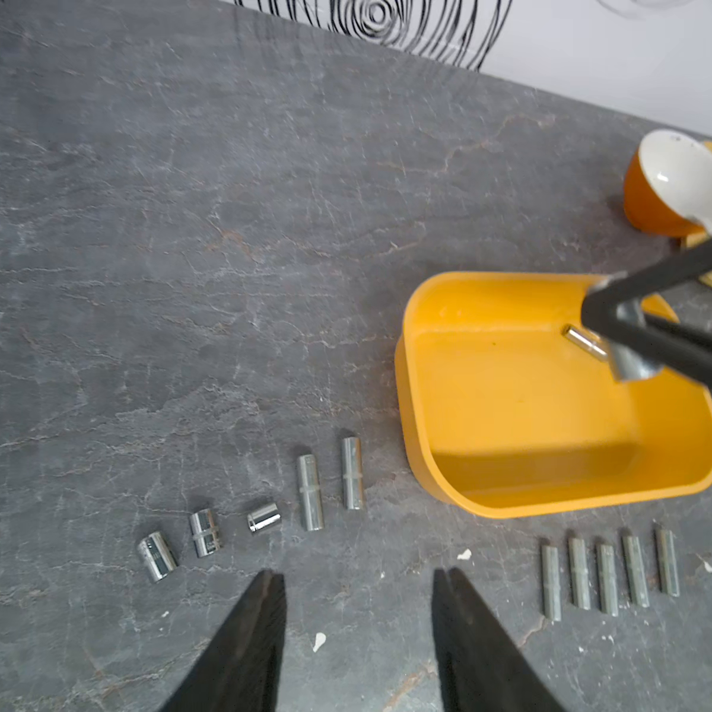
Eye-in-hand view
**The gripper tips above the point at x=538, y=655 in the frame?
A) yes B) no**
A

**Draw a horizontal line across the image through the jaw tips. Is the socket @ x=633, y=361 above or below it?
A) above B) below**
A

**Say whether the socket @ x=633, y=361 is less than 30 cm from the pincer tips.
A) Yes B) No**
A

